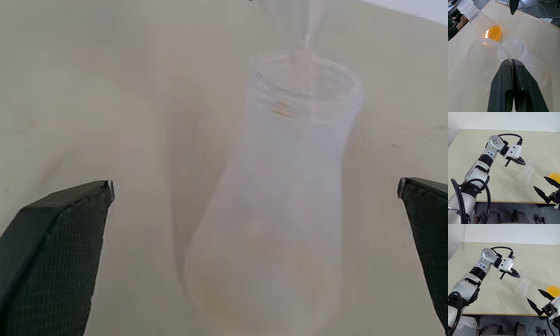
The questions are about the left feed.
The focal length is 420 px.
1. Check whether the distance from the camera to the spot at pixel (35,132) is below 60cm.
yes
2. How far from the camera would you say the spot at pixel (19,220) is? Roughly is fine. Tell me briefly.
In this image, the depth of the spot at pixel (19,220) is roughly 7cm.
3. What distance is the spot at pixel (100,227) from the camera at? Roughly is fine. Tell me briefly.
The spot at pixel (100,227) appears at a camera distance of 9cm.
